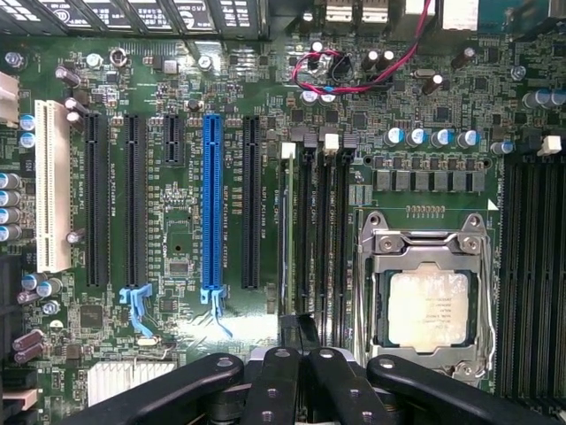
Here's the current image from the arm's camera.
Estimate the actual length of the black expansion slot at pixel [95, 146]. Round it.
About 9cm.
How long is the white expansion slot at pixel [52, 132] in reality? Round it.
About 8cm.
